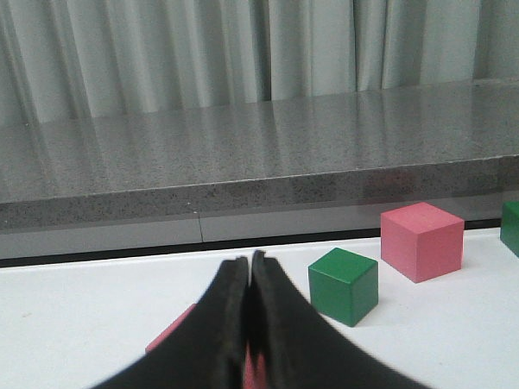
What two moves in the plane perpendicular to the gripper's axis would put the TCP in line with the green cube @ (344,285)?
It's 90 millimeters to the right and 144 millimeters down.
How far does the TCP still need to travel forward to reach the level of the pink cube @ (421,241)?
Close to 286 millimeters.
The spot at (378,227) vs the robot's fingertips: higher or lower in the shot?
In the shot, the spot at (378,227) appears higher than the robot's fingertips.
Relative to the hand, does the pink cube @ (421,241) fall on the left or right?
right
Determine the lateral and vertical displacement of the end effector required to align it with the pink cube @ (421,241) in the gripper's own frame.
To center the pink cube @ (421,241) on the tool axis, the gripper moves 179 millimeters to the right and 128 millimeters down.
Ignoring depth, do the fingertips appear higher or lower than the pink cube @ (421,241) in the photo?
The fingertips are lower in the photo.
